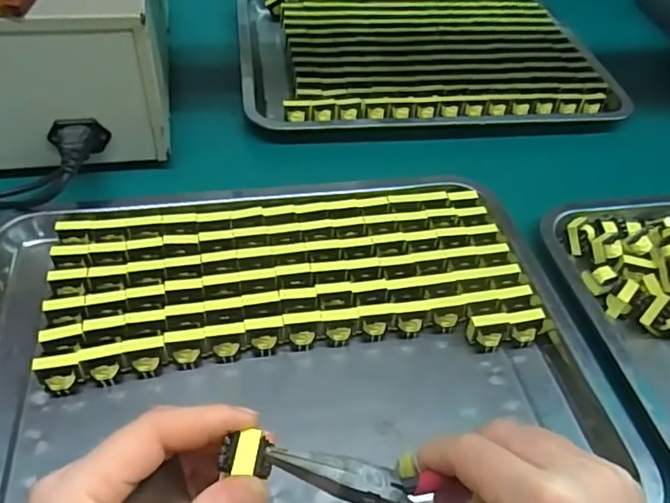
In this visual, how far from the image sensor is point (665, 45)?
72.5cm

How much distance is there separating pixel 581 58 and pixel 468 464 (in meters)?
0.552

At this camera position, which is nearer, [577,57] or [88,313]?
[88,313]

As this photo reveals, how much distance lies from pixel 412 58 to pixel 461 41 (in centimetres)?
7.7

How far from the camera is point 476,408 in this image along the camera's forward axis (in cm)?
35.1

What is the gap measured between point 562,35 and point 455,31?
0.127 meters

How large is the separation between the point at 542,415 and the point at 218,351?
20.8 cm

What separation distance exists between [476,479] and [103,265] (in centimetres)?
29.0

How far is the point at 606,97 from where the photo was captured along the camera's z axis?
23.09 inches

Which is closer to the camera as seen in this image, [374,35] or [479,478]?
[479,478]

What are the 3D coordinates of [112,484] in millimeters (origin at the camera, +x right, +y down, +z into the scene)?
(-79, 82, 200)

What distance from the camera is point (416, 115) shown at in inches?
21.84

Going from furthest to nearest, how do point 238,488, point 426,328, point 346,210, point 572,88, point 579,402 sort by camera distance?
1. point 572,88
2. point 346,210
3. point 426,328
4. point 579,402
5. point 238,488

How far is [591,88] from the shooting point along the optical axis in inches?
22.86

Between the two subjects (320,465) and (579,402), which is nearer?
(320,465)

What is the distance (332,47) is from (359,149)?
113mm

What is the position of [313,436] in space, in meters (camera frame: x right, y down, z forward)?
(-0.013, 0.109, 0.336)

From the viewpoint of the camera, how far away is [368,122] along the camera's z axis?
54.7 cm

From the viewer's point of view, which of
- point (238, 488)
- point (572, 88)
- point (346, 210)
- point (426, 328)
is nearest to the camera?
point (238, 488)

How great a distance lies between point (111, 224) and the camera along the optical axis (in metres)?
0.416

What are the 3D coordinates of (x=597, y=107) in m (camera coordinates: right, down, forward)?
(0.265, -0.145, 0.575)

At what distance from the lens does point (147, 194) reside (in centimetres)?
48.5

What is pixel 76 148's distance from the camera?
0.424 metres
